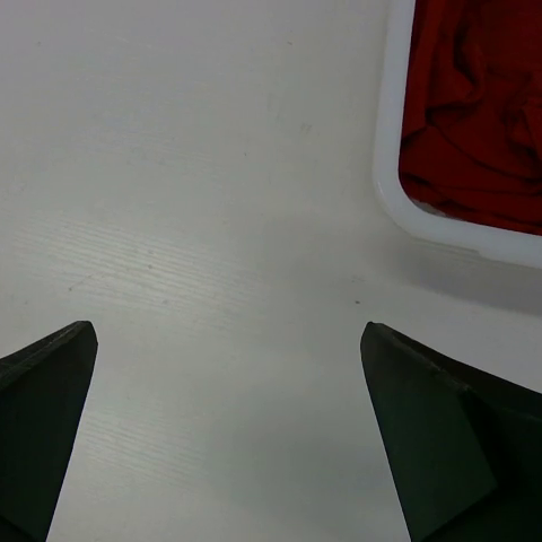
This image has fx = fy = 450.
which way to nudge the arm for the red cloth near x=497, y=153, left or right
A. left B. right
B. right
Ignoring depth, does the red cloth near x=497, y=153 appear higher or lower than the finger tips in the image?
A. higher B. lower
A. higher
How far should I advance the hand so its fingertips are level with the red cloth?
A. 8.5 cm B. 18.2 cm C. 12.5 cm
B. 18.2 cm
